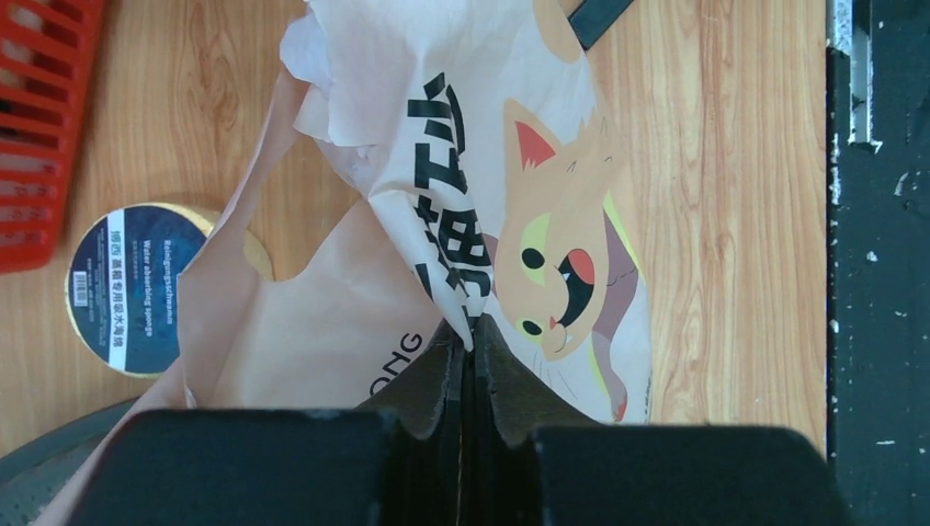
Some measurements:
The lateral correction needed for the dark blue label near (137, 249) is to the left.
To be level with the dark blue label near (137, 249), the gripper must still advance 9.3 cm.
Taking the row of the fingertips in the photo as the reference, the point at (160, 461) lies below it.
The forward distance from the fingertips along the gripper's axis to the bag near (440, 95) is 1.8 cm.
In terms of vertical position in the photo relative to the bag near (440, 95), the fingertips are further down.
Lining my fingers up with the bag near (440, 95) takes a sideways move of 0.6 cm to the left.
